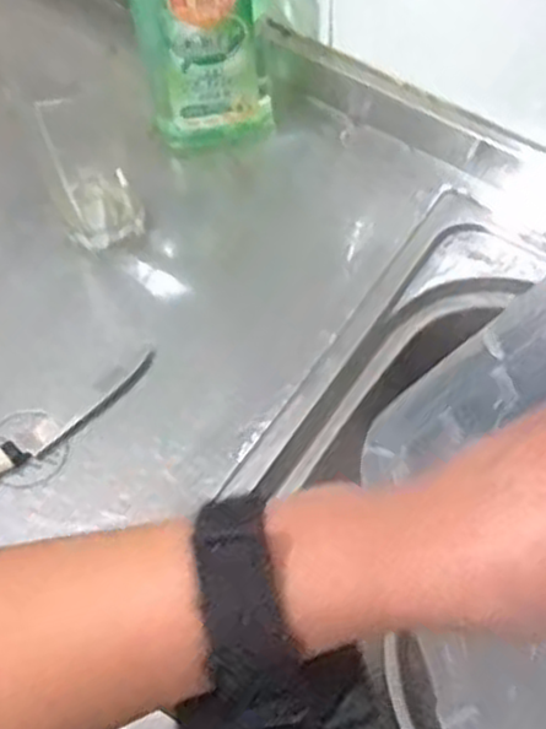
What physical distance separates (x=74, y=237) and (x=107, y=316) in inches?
2.95

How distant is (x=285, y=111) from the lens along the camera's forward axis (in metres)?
0.767

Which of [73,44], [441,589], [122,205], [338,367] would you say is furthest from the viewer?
[73,44]

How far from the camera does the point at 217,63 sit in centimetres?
68.3

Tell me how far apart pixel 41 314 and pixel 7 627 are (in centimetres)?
45.5

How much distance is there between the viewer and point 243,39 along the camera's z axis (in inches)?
26.48

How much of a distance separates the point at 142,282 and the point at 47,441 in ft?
0.466

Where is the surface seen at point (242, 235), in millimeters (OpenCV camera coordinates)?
(-23, -103, 750)

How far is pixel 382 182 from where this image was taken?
0.759m

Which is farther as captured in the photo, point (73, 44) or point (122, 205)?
point (73, 44)

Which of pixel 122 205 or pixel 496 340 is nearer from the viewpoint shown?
pixel 496 340

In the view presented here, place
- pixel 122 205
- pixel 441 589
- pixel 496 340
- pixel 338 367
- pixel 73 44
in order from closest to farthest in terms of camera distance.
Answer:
pixel 441 589 → pixel 496 340 → pixel 338 367 → pixel 122 205 → pixel 73 44

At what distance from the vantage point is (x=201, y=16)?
64.6 cm

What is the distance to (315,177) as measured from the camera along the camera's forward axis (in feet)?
2.506

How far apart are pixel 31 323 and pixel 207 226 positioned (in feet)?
0.526

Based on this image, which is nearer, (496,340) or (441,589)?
(441,589)

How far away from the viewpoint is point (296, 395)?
622 mm

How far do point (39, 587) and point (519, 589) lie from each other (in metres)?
0.141

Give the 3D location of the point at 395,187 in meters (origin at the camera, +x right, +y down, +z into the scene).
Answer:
(0.102, -0.144, 0.757)

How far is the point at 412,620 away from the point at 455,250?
461mm

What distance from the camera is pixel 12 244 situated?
0.730 metres

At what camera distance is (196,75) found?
0.686 meters

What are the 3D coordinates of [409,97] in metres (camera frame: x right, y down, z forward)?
(0.105, -0.201, 0.708)
